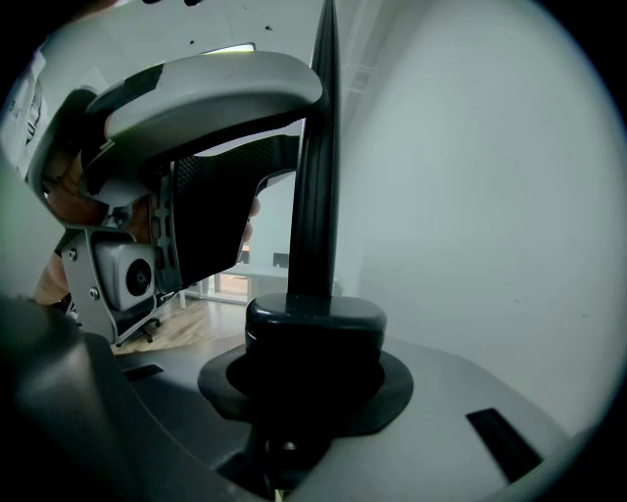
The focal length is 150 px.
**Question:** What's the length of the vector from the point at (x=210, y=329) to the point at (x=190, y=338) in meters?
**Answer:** about 0.262 m

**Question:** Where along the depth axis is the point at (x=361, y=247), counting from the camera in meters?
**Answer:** about 1.350 m

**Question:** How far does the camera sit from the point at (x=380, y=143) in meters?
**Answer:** about 1.055 m

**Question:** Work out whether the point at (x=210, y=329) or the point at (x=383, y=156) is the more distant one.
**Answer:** the point at (x=210, y=329)

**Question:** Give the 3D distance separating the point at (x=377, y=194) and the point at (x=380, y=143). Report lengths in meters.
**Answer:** about 0.476 m

